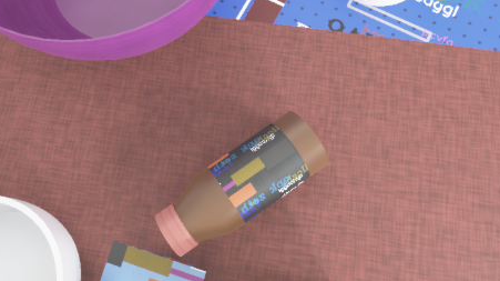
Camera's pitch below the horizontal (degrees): 78
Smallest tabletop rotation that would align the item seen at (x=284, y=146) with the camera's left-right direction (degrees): 35
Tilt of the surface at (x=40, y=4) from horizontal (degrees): 45
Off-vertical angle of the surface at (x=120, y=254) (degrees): 79
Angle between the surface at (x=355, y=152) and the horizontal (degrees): 0
